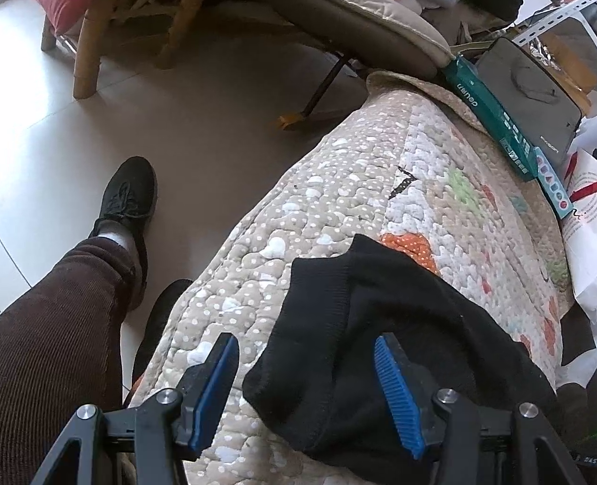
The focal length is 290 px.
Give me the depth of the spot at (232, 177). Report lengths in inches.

It's roughly 22.9 inches from the lens.

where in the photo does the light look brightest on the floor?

over on the left side

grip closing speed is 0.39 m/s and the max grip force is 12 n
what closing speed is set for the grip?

0.39 m/s

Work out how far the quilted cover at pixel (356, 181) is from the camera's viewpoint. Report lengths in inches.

10.2 inches or so.

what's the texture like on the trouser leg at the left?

it has fine ribbed lines like corduroy.

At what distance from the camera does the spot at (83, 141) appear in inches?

Its depth is about 17.2 inches.

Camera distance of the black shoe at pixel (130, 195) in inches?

Estimated at 14.5 inches.

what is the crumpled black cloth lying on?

the quilted cover with printed shapes

